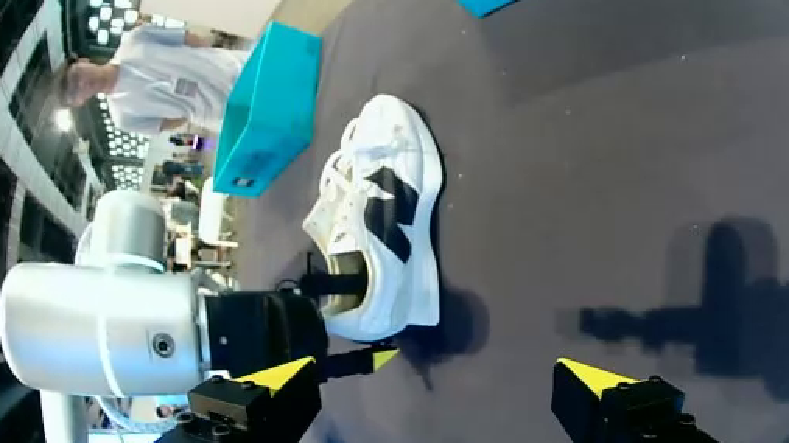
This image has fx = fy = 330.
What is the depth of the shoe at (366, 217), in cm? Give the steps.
Actual size ≈ 13.4 cm
Opposite edges: (307, 216), (430, 220)
Apparent size = √((430 − 307)² + (220 − 216)²) = 123 px
Distance from the camera = focal length × actual size / apparent size = 330 × 13.4 / 123 = 36.0 cm
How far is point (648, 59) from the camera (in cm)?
20.6
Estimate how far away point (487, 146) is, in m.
0.319
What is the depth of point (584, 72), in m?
0.249
